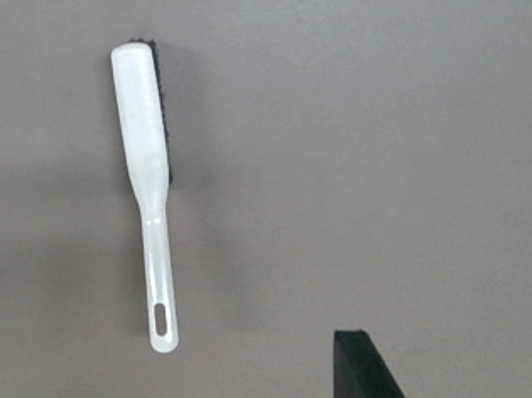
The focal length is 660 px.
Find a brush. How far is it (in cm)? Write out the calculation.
Position in the image: (144, 145)
Endpoints: (131, 42), (172, 350)
Size in pixels = √((172 − 131)² + (350 − 42)²) = 311 px
Real size ≈ 28.3 cm
Distance from the camera = focal length × real size / size in pixels = 660 × 28.3 / 311 = 60.1 cm
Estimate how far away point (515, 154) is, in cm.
62.6
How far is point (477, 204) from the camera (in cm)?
63.1
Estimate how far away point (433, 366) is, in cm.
64.3
